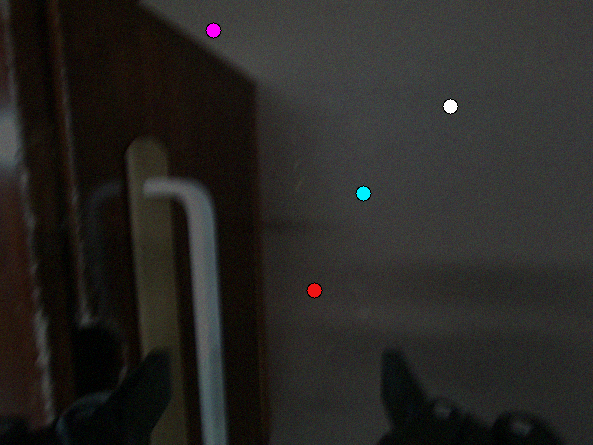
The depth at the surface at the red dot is 323 millimetres.
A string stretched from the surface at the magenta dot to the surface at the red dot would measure 253 millimetres.
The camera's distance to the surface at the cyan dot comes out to 301 millimetres.
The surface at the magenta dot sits 324 millimetres from the camera.
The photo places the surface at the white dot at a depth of 274 millimetres.
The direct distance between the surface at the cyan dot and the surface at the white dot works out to 94 millimetres.
